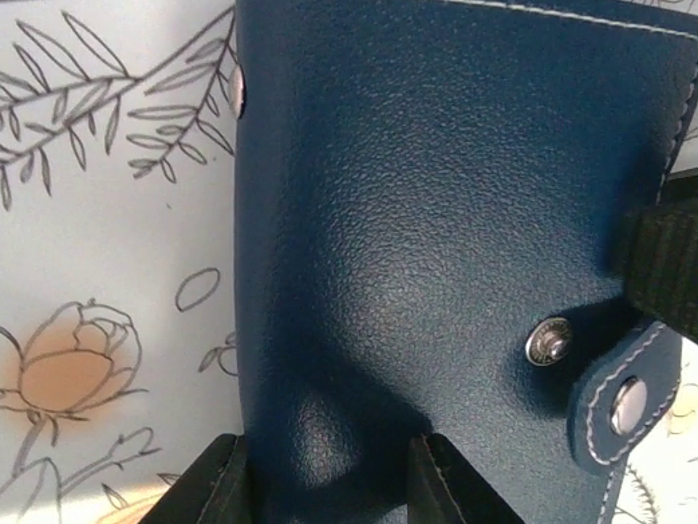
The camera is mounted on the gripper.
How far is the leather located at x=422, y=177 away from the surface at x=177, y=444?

2.3 in

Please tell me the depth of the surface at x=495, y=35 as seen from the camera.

3.0 in

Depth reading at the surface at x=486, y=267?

3.4 in

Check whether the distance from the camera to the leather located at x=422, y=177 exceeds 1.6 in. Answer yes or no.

yes

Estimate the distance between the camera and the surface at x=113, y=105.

3.0 in

